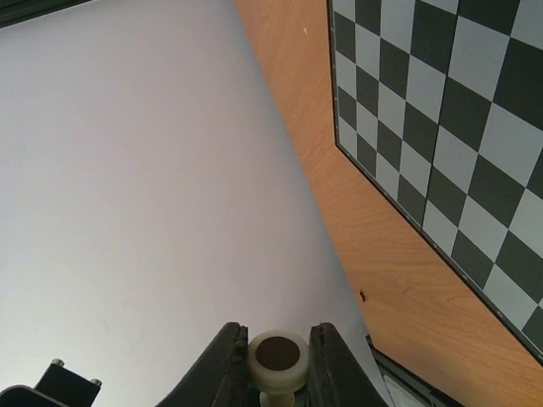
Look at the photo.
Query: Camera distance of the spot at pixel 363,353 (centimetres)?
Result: Estimated at 64.9 cm.
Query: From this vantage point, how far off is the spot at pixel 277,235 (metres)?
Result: Roughly 0.651 m.
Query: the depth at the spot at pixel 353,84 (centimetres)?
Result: 31.0 cm from the camera.
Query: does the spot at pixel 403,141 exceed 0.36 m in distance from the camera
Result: no
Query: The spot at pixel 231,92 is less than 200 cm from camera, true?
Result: yes
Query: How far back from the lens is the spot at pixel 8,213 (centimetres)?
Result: The camera is 61.3 cm from the spot at pixel 8,213.
